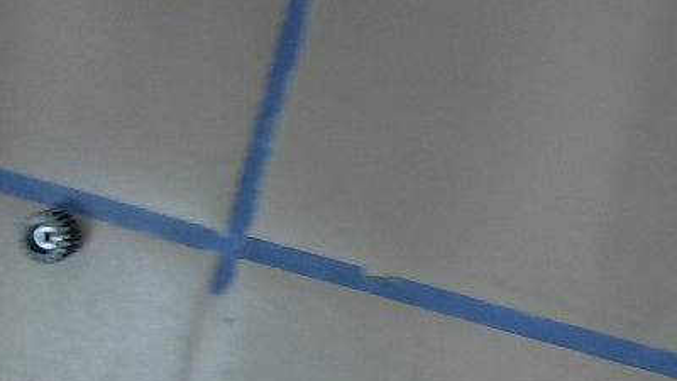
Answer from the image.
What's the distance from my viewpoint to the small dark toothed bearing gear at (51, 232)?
32.4 centimetres
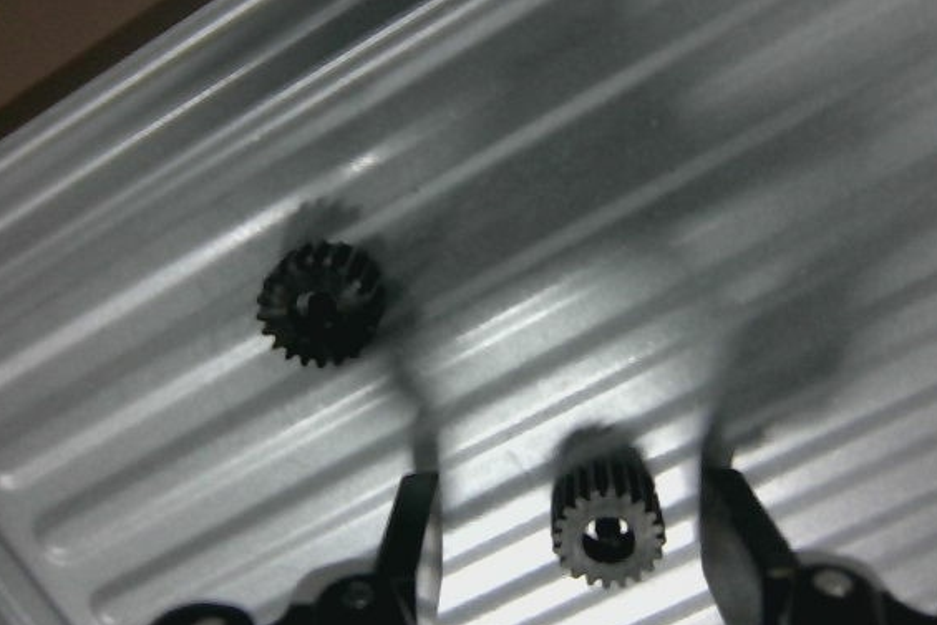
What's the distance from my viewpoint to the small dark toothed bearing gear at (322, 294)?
13.8 centimetres
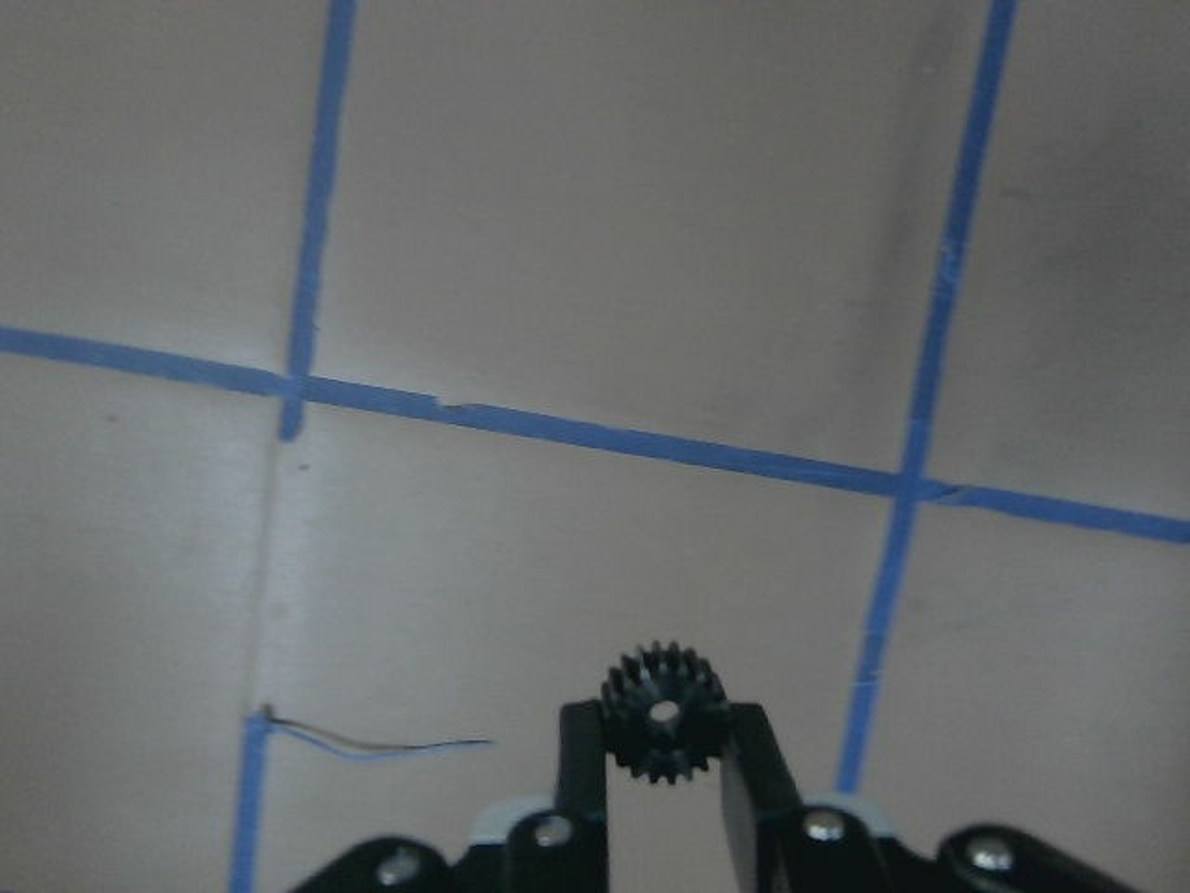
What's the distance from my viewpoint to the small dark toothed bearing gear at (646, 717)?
15.0 centimetres
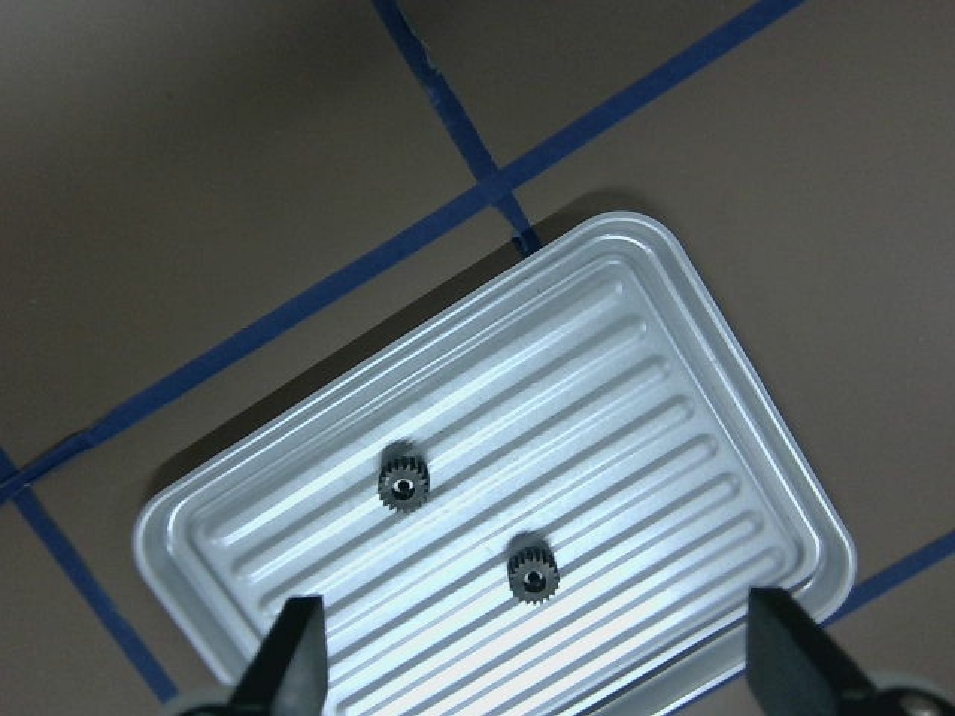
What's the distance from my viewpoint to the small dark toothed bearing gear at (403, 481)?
28.8 centimetres
